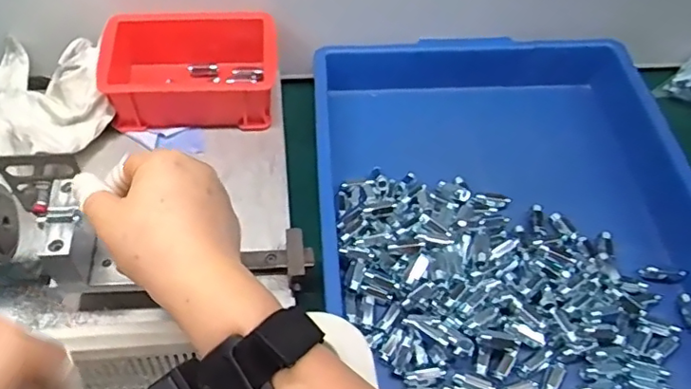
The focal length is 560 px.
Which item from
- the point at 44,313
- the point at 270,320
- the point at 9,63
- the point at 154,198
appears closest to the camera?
the point at 270,320

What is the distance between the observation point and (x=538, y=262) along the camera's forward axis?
0.447 metres

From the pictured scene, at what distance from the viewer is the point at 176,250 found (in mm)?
266

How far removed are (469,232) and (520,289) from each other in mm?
57

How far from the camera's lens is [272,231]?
43.8cm

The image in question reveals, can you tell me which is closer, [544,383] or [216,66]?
[544,383]

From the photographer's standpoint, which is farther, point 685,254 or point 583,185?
point 583,185

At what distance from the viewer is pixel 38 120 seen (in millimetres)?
464

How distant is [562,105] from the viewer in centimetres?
56.9

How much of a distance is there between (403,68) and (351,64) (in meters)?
0.052

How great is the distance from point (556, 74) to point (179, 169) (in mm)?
421

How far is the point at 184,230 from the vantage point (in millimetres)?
272

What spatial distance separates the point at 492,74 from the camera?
0.578 m

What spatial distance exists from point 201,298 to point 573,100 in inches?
17.29

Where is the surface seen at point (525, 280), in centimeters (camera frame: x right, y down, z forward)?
(13.4, 6.8, 44.3)

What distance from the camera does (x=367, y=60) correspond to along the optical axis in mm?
564

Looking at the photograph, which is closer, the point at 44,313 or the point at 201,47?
the point at 44,313

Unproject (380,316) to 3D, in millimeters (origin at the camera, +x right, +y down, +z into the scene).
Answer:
(24, 92, 416)

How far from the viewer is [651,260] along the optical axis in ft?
1.521

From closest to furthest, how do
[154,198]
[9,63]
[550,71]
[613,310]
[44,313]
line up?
[154,198] → [44,313] → [613,310] → [9,63] → [550,71]

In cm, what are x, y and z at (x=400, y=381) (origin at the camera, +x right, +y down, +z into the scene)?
(3.7, 13.3, 38.8)

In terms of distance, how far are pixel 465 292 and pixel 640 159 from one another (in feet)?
0.684

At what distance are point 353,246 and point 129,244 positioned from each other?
0.680 feet
